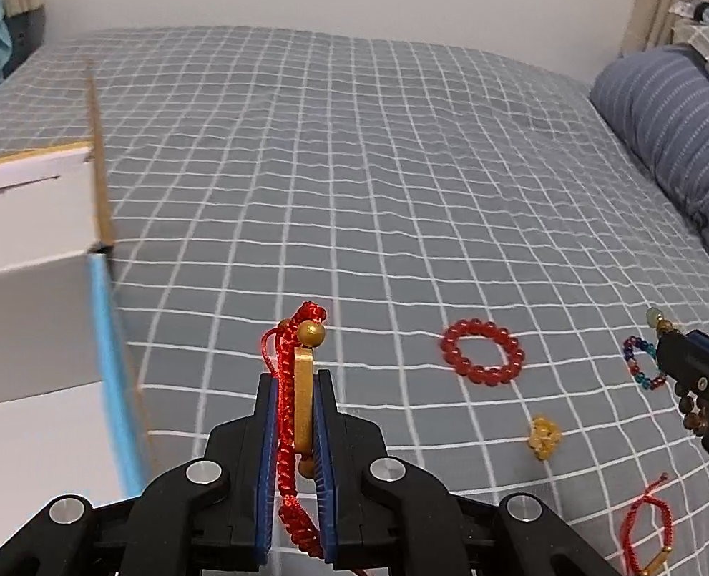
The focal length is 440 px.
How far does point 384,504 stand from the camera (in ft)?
0.235

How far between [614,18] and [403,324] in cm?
122.2

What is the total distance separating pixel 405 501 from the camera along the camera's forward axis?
0.069 meters

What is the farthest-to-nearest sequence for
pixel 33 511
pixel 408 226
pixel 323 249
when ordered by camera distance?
pixel 408 226, pixel 323 249, pixel 33 511

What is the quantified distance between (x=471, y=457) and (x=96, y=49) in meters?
1.082

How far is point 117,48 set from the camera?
80.2 cm

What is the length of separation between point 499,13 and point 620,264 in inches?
31.52

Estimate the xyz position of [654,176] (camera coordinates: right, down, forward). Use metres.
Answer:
(0.677, -0.239, 0.790)

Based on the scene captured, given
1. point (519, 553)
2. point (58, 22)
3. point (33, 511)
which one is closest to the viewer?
point (519, 553)

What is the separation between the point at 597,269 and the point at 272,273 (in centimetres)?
40.5

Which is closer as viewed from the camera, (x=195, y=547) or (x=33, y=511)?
(x=195, y=547)

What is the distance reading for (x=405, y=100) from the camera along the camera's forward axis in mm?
799

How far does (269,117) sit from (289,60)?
0.823ft

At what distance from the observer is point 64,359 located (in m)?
0.248

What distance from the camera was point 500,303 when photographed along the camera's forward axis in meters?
0.423

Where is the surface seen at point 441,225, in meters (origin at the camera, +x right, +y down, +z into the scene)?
(0.105, -0.073, 0.516)

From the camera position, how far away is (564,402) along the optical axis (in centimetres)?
33.7

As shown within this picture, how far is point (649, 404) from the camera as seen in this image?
1.131ft

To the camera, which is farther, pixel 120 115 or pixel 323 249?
pixel 120 115

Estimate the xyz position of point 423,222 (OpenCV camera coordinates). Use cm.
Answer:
(8.2, -7.6, 51.2)

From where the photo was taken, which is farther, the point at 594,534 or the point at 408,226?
the point at 408,226

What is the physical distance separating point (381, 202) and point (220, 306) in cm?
25.6

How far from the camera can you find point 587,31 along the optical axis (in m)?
0.969
